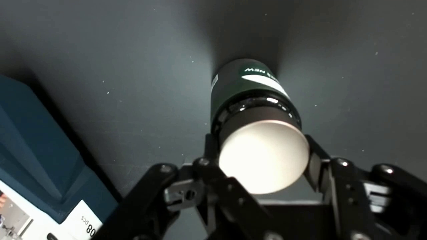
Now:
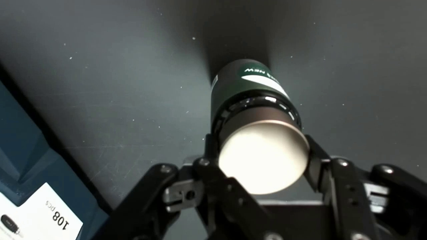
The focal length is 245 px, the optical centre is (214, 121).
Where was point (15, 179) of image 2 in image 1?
[58, 200]
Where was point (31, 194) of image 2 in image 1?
[70, 211]
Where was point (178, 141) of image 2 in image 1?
hidden
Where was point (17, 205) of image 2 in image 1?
[59, 223]
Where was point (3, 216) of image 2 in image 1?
[49, 234]
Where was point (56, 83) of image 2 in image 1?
[93, 112]
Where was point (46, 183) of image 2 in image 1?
[82, 200]
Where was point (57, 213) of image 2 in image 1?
[90, 226]
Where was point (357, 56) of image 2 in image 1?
[382, 109]
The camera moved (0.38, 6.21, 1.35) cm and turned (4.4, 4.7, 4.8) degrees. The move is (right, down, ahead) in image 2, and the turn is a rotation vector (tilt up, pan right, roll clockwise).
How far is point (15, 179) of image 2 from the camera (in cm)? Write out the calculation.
Same point in image 1: (58, 200)
Lens distortion: small
Without the rotation = (58, 200) rotated by (-4.4, -4.7, -4.8) degrees = (31, 242)
Shift in y = 242 - 179 = 63 px
Pixels from centre = 242 - 121 = 121 px
Depth = (focal length × move down - pixels from centre × move ahead) / shift = (245 × 6.21 - 121 × 1.35) / 63 = (1521.45 - 163.35) / 63 = 1358.1 / 63 = 21.6 cm
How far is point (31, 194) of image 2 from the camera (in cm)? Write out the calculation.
Same point in image 1: (70, 211)
Lens distortion: small
Without the rotation = (70, 211) rotated by (-4.4, -4.7, -4.8) degrees = (46, 253)
Shift in y = 253 - 194 = 59 px
Pixels from centre = 253 - 121 = 132 px
Depth = (focal length × move down - pixels from centre × move ahead) / shift = (245 × 6.21 - 132 × 1.35) / 59 = (1521.45 - 178.2) / 59 = 1343.25 / 59 = 22.8 cm
